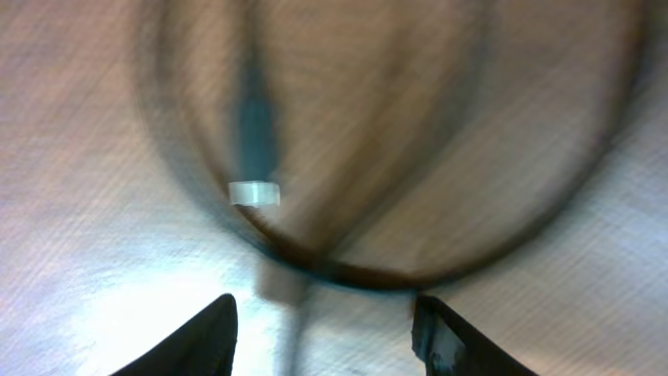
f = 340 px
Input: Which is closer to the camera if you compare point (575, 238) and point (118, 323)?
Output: Point (575, 238).
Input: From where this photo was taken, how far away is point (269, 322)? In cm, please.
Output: Somewhere near 10.9 centimetres.
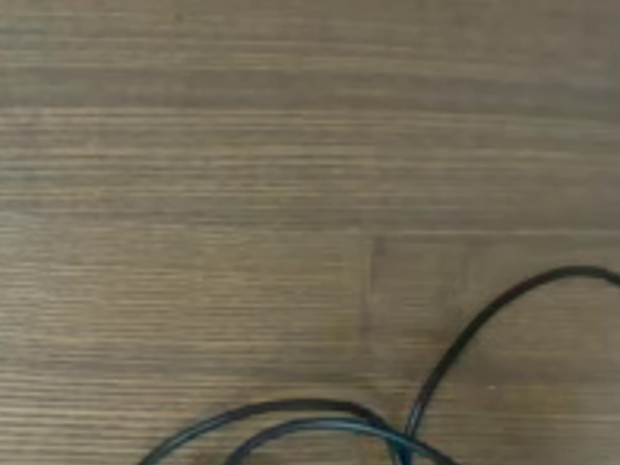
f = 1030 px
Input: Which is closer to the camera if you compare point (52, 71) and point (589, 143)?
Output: Point (52, 71).
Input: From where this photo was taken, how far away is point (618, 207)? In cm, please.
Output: Somewhere near 40.8 centimetres.
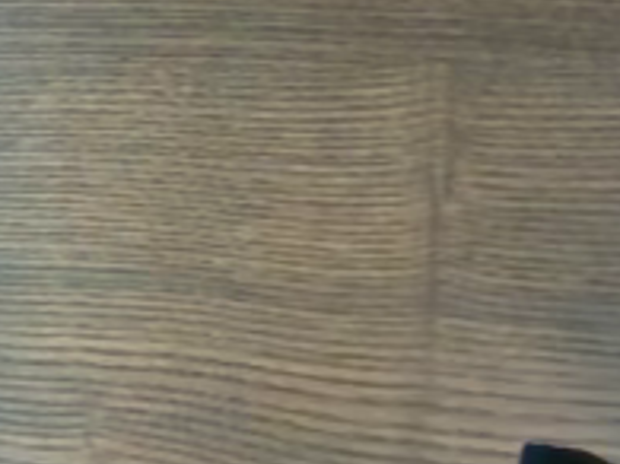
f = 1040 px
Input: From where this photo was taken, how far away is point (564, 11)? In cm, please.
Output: Somewhere near 23.6 centimetres.
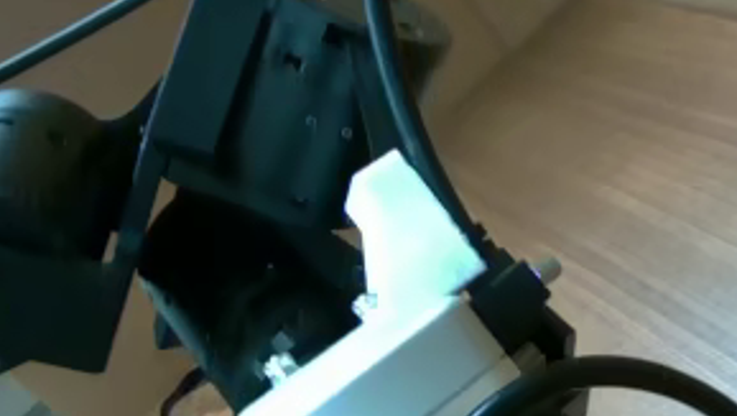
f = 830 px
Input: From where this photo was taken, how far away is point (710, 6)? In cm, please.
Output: Somewhere near 74.9 centimetres.
